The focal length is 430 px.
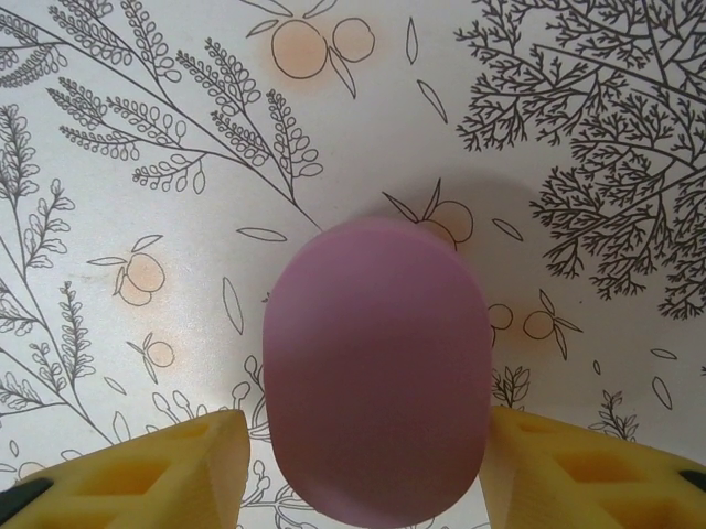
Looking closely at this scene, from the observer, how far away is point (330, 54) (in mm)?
86

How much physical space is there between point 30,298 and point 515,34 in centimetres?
12.4

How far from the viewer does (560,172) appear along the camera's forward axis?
0.288 ft

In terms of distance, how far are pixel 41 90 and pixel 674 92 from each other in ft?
0.426

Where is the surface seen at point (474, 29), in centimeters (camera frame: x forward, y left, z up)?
(8.3, -2.3, 4.5)

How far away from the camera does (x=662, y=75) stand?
82 millimetres

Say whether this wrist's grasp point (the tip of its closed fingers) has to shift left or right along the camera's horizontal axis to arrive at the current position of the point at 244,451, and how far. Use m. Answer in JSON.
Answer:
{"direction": "left", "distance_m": 0.025}

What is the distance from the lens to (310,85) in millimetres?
87

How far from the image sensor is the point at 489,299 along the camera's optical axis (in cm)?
9.5

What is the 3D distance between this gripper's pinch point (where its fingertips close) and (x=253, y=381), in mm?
29

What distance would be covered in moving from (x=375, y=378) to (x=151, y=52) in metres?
0.079

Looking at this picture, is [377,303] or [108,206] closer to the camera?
[377,303]

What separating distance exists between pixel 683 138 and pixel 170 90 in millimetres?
105

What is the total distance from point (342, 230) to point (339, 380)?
0.026 metres

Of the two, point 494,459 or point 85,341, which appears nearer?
point 494,459

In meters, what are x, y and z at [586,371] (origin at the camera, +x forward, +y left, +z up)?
(0.097, -0.052, -0.025)

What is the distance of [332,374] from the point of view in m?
0.074

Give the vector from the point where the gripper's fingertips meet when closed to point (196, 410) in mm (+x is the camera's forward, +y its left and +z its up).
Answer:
(14, 41, -1)

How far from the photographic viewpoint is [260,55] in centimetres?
8.7

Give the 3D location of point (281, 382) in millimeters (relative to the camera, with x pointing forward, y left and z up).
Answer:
(75, 13, -21)

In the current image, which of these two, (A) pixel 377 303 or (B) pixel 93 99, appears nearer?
(A) pixel 377 303

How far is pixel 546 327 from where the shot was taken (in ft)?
0.314

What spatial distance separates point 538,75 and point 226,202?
6.9cm

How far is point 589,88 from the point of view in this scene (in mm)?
84
